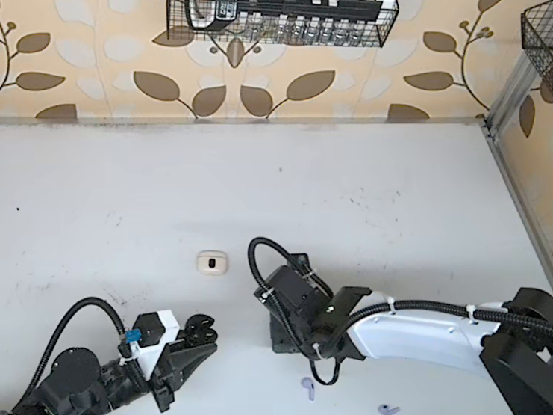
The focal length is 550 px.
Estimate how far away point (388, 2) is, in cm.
84.6
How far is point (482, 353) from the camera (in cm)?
47.6
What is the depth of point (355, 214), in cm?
107.3
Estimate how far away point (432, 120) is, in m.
1.253
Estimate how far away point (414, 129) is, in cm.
123.0
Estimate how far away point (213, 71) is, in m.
1.158
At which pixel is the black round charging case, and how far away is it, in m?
(198, 331), 0.736 m
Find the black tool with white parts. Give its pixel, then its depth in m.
(216, 0), 0.856 m
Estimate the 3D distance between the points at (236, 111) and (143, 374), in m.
0.701
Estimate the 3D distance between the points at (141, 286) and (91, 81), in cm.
46.5
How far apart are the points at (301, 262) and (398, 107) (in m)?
0.575
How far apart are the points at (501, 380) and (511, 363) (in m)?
0.020
